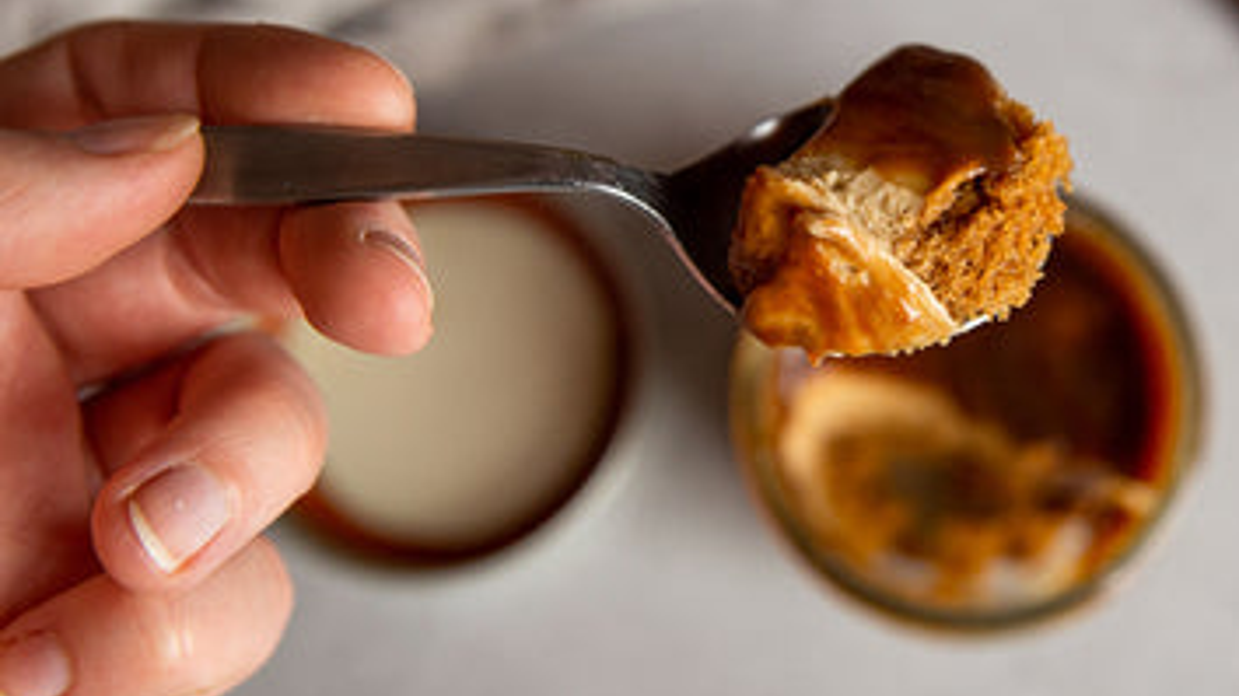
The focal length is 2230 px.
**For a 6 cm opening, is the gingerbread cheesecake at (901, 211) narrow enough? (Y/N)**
Y

